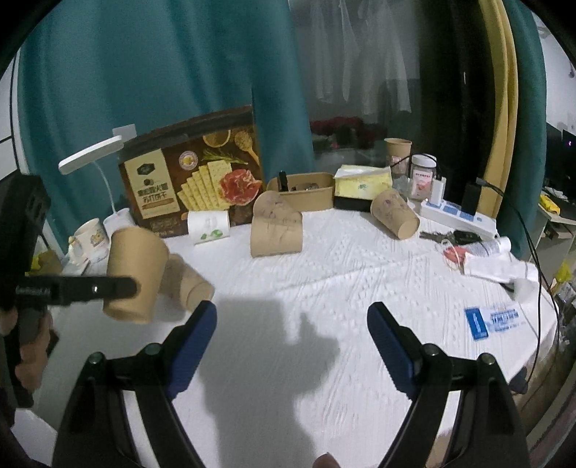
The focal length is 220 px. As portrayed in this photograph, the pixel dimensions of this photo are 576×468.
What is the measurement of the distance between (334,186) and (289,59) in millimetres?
307

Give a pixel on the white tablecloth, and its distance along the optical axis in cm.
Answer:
(324,290), 31.1 cm

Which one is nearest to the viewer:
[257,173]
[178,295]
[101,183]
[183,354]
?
[183,354]

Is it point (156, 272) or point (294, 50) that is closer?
point (156, 272)

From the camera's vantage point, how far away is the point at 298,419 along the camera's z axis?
6.45 inches

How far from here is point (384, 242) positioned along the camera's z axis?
1.259 ft

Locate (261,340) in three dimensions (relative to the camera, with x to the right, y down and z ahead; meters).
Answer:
(-0.034, 0.131, 0.253)

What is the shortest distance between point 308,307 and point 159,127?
0.543 meters

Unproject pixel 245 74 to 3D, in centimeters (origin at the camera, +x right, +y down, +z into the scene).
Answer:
(-9.9, -37.2, 41.5)

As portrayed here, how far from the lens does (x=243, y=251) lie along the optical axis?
41.6 centimetres

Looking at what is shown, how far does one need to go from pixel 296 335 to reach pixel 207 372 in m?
0.120

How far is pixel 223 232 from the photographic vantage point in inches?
17.54

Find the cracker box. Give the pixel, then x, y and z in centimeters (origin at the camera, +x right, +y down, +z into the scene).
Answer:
(191, 177), at (-20.3, -12.1, 42.8)

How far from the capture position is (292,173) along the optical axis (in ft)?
1.853

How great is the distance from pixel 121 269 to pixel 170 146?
12.86 inches

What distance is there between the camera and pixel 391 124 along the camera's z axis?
105.9cm

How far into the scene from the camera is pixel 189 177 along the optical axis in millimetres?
428

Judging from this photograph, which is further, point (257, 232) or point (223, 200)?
point (223, 200)

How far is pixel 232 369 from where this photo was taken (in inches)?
8.68
